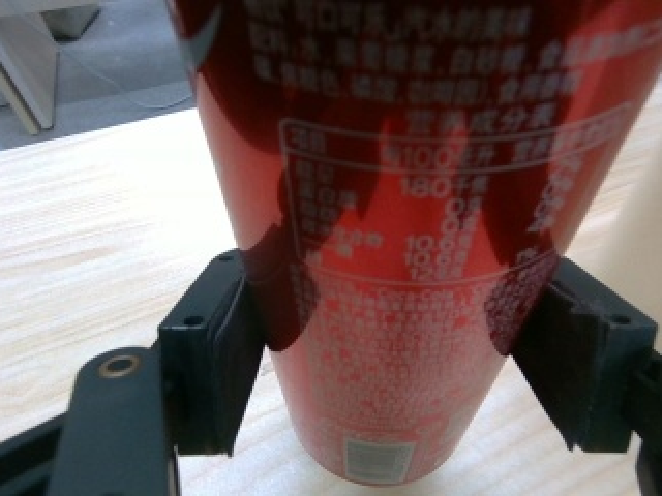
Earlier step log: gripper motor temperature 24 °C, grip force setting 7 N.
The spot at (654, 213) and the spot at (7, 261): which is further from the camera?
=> The spot at (7, 261).
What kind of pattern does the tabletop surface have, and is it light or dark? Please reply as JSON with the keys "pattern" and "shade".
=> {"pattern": "wood grain", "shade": "light"}
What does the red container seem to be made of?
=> It seems to be made of thin metal, like a typical drinks can.
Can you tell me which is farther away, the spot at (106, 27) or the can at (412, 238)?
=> The spot at (106, 27).
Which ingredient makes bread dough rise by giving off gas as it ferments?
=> Yeast
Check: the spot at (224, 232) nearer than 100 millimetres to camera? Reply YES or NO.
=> NO.
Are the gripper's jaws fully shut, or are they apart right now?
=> Open, around the can
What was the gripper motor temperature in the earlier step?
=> 24 °C
